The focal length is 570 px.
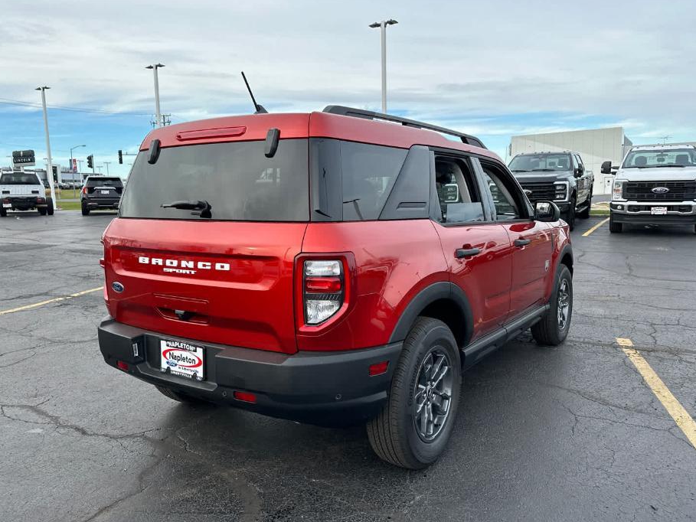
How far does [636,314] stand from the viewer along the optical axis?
6590 mm

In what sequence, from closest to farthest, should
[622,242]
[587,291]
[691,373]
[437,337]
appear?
[437,337], [691,373], [587,291], [622,242]

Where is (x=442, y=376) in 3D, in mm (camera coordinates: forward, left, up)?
(3313, -550, -668)

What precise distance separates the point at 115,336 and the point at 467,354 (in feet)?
6.81

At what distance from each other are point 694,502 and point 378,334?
1765mm

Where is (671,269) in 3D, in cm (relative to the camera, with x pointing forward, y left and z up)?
(963, -543, -15)

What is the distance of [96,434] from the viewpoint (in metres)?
3.59

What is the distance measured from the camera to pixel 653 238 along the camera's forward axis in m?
13.9

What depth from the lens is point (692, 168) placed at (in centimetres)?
1411

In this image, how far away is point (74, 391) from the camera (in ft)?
14.0

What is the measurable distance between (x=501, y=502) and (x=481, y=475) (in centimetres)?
26

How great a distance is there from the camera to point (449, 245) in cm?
329

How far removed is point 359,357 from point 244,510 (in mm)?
951

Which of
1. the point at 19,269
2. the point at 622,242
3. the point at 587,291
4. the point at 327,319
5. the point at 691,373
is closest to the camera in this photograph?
the point at 327,319

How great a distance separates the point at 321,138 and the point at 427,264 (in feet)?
2.88

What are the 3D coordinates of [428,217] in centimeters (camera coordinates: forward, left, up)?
(324, -45, 24)

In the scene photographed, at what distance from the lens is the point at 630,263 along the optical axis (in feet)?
33.6

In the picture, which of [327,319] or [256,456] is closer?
[327,319]

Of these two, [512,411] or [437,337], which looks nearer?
[437,337]

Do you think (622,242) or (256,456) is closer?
(256,456)

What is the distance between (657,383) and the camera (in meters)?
4.41

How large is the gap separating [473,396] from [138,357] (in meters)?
2.37

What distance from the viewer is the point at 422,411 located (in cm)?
317
